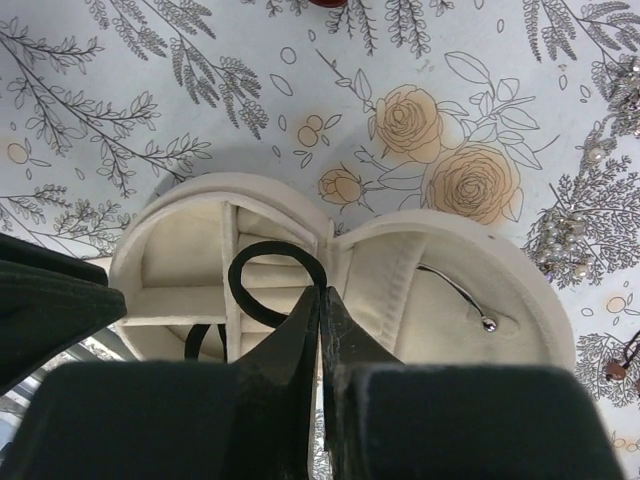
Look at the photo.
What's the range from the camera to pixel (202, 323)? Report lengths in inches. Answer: 6.3 in.
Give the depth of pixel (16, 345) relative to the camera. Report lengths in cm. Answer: 12.7 cm.
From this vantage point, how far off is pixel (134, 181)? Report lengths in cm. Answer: 17.6 cm.
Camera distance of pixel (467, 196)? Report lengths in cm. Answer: 17.4 cm.
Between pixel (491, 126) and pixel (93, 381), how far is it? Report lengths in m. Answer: 0.169 m.
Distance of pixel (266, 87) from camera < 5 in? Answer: No.
